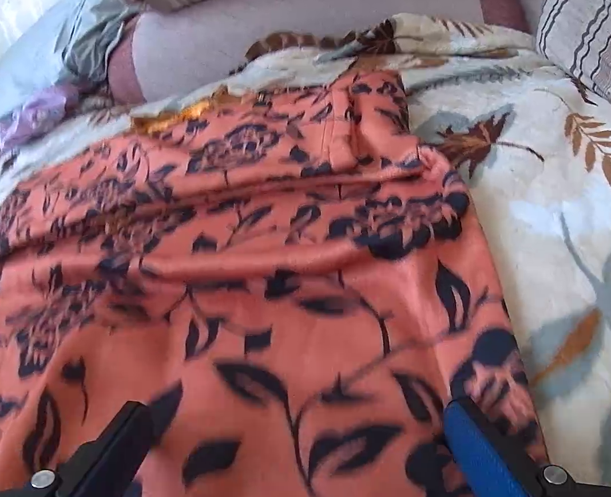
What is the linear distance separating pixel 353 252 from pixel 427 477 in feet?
0.293

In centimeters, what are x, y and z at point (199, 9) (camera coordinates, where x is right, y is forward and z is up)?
(-17.4, 48.8, 42.2)

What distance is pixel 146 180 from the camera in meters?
0.241

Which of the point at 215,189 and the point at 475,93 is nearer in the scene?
the point at 215,189

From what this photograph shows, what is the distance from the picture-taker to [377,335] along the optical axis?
0.395 feet

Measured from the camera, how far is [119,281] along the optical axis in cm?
15.7

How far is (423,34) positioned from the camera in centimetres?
41.6

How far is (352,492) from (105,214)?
23.1 centimetres

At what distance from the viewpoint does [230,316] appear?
0.137 metres

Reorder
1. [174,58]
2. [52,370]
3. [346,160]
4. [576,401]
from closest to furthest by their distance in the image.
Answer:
[576,401], [52,370], [346,160], [174,58]

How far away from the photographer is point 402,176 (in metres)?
0.192

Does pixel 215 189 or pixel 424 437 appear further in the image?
pixel 215 189

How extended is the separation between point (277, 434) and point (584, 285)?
0.459 feet

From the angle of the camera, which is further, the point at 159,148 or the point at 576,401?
the point at 159,148

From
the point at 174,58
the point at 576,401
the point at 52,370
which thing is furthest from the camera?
the point at 174,58

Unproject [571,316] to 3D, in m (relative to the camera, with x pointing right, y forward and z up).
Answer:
(0.107, 0.109, -0.023)

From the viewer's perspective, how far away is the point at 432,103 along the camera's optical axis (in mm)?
284

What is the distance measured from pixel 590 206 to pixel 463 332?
0.130m

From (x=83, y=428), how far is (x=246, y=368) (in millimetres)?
71

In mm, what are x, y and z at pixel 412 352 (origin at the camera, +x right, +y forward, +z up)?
(37, 112, -35)

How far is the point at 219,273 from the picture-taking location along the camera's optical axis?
146 mm

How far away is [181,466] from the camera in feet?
0.295

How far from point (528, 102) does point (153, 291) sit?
1.012 feet
